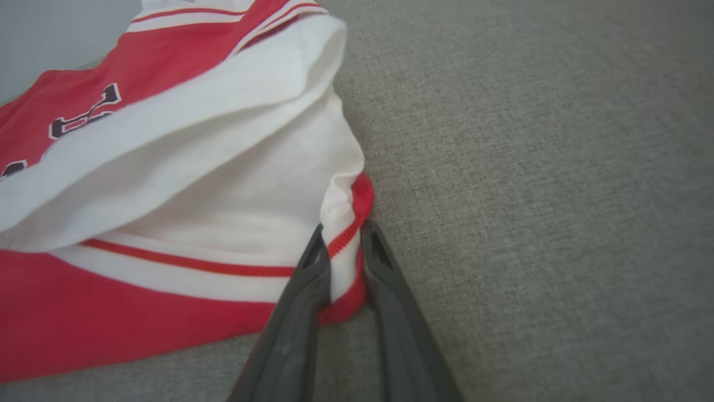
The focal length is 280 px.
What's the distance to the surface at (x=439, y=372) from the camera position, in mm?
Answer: Looks like 55 mm.
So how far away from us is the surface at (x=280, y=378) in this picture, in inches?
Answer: The depth is 2.2 in.
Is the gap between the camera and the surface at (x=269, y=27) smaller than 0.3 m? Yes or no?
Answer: Yes
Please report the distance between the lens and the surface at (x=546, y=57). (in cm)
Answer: 11.9 cm, roughly.
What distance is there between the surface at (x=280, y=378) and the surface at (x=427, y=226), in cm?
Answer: I'd say 6.2 cm.
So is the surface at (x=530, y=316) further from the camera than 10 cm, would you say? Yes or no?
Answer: No
